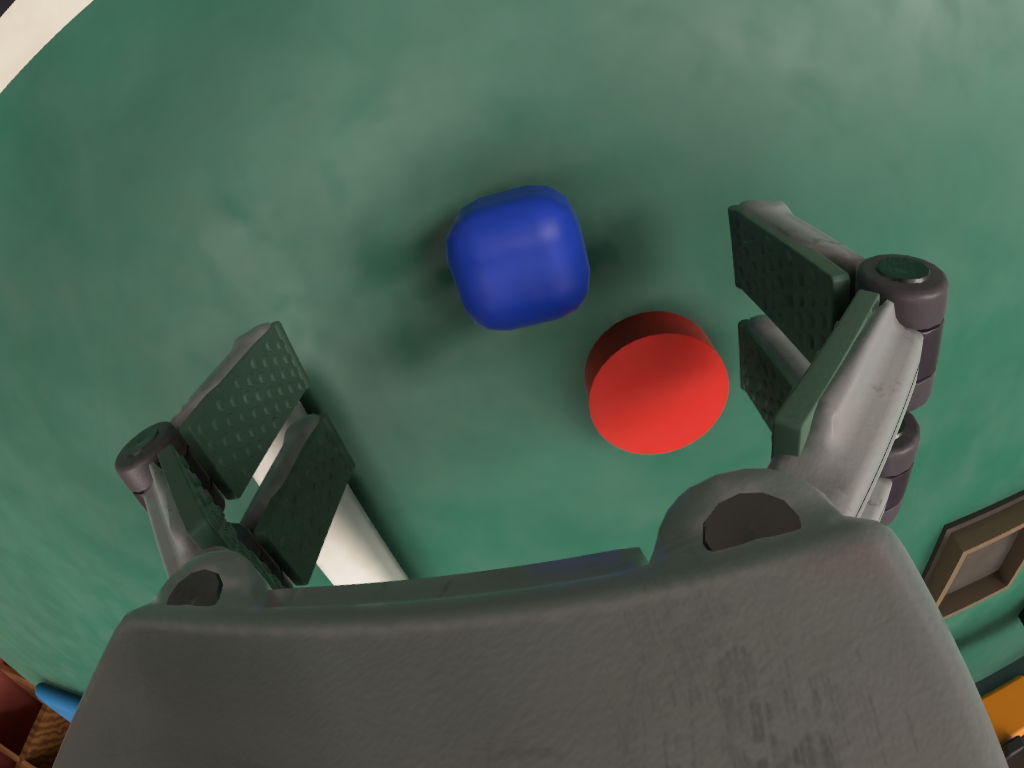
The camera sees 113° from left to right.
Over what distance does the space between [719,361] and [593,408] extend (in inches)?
1.67

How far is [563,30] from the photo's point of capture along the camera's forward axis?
0.117 m

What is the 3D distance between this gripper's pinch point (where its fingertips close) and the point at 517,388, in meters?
0.051

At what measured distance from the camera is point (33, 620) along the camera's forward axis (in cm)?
35.9

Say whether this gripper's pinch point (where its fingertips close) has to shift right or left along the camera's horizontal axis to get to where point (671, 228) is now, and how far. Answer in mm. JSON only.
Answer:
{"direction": "right", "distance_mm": 47}

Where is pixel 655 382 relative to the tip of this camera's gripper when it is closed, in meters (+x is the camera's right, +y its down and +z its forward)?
(0.043, 0.008, 0.028)

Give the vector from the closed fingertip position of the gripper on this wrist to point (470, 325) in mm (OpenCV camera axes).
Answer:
(-14, -11, 37)

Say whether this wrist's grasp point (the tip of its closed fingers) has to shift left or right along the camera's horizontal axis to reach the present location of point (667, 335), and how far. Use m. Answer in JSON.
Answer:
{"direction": "right", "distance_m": 0.045}

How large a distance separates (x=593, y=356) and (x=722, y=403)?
0.046 meters

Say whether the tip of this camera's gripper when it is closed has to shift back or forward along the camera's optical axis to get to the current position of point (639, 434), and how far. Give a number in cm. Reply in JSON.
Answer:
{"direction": "forward", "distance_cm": 3.9}

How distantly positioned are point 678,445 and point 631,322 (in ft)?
0.151

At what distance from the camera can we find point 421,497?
0.208 meters

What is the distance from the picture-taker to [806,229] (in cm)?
8.4

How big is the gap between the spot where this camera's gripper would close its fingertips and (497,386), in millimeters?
51

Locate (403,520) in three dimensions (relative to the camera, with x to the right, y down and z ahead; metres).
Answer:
(-0.047, 0.059, 0.216)

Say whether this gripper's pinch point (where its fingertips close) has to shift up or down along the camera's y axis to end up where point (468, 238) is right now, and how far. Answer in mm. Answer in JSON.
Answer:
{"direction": "up", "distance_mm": 26}

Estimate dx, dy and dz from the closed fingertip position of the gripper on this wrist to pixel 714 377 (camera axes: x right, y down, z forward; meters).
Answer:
(0.063, 0.006, 0.027)

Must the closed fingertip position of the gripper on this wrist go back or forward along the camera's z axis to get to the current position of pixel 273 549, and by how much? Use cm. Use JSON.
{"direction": "back", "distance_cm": 2.4}

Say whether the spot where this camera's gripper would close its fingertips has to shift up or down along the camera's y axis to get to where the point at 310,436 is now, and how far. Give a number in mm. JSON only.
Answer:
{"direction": "down", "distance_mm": 22}

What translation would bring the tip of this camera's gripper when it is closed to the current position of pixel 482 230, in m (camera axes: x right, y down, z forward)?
(-0.008, -0.028, -0.011)
